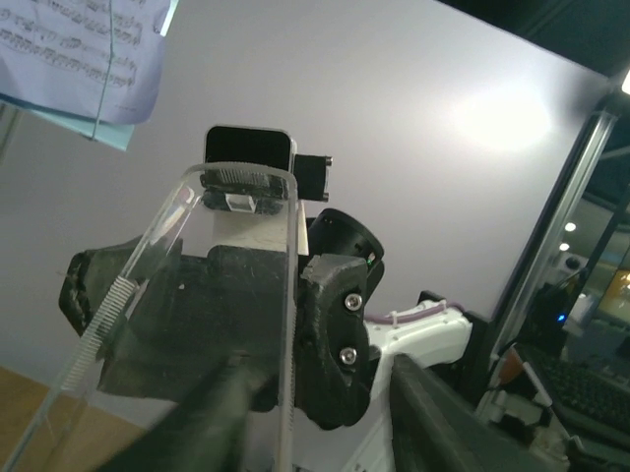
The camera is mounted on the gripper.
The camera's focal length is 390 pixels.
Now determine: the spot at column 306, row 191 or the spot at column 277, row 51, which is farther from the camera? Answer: the spot at column 277, row 51
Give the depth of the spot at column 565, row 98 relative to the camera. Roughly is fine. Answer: 76 centimeters
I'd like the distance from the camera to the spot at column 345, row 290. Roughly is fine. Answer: 15 centimeters
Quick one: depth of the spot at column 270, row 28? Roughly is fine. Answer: 74 centimeters
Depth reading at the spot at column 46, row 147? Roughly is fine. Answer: 71 centimeters
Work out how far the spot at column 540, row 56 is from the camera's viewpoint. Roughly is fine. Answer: 76 centimeters
